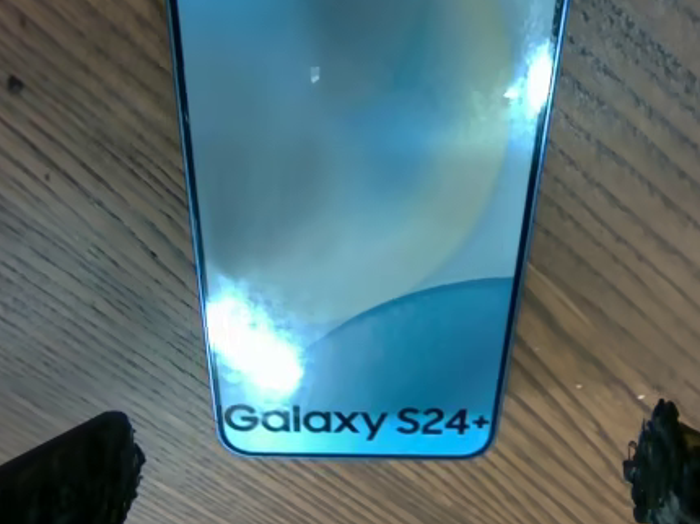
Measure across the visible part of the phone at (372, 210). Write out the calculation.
True size ≈ 7.5 cm
Endpoints: (191, 210), (533, 210)
Size in pixels = 533 - 191 = 342 px
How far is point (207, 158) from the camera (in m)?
0.110
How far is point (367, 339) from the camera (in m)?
0.129
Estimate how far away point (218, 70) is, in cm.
10.3
